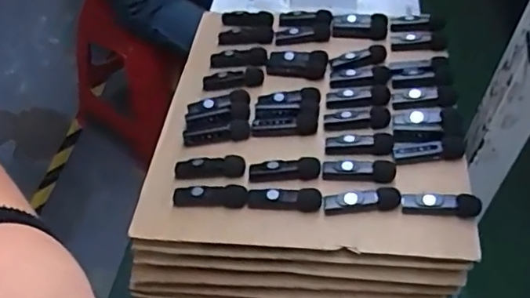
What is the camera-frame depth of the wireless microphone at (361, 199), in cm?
47.9
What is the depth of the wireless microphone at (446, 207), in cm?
47.1
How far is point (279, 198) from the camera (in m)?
0.481
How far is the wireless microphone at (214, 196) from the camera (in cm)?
49.8
